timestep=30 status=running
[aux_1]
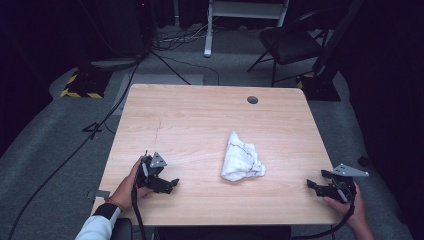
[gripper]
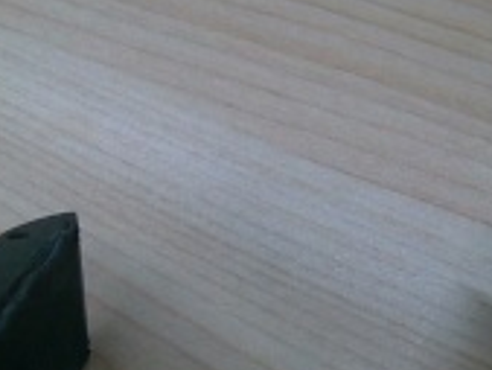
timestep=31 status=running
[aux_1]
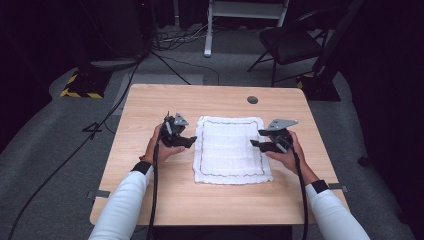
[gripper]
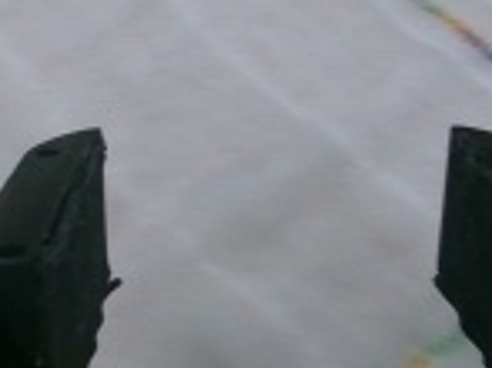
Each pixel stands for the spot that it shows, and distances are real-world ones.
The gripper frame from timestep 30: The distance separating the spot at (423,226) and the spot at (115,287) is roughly 5.7 cm.
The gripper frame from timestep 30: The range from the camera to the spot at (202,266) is 11.2 cm.
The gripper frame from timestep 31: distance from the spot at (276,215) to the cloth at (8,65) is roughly 8.3 cm
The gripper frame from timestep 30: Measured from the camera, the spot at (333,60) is 13.7 cm away.
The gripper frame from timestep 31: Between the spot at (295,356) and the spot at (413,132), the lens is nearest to the spot at (295,356).
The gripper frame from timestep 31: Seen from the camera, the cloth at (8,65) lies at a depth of 19.3 cm.
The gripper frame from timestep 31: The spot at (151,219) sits 17.4 cm from the camera.
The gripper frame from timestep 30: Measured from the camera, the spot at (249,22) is 14.2 cm away.
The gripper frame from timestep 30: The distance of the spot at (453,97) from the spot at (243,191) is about 4.9 cm.
